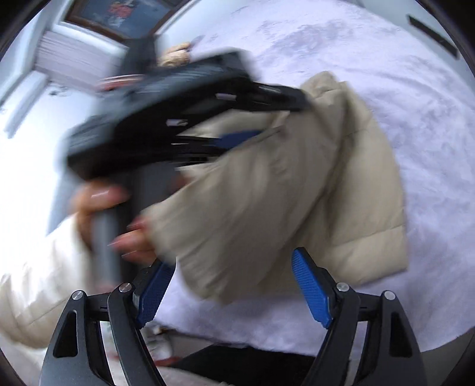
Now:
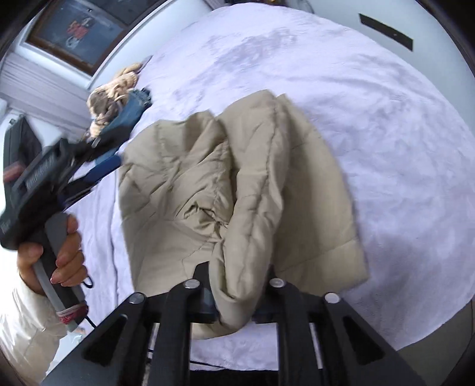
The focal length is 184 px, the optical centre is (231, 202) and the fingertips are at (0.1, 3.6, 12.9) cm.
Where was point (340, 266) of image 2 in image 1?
[385, 250]
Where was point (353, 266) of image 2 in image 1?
[396, 253]
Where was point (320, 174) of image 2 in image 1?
[376, 161]
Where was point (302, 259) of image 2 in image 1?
[353, 236]
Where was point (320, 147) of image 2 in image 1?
[378, 136]
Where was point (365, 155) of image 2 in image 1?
[416, 151]
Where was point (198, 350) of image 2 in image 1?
[229, 323]
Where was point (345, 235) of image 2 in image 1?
[393, 220]
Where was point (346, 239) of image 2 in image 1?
[395, 224]
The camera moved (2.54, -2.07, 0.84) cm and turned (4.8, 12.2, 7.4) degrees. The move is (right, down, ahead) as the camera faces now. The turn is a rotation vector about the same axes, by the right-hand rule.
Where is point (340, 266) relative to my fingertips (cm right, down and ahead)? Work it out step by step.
In image 1: (385, 250)
Lens distortion: too large to triangulate
Estimated depth ≈ 15.0 cm
Right of the camera ≈ 10.7 cm
Down from the camera ≈ 6.3 cm
Offset = (right, down, depth) - fingertips = (10.7, 6.3, 15.0) - (0.1, 3.6, 12.9) = (10.6, 2.7, 2.1) cm
Between the fingers? no
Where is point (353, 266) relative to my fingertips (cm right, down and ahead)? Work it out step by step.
In image 1: (396, 253)
Lens distortion: too large to triangulate
Estimated depth ≈ 14.6 cm
Right of the camera ≈ 12.1 cm
Down from the camera ≈ 6.3 cm
Offset = (right, down, depth) - fingertips = (12.1, 6.3, 14.6) - (0.1, 3.6, 12.9) = (12.0, 2.7, 1.7) cm
Between the fingers? no
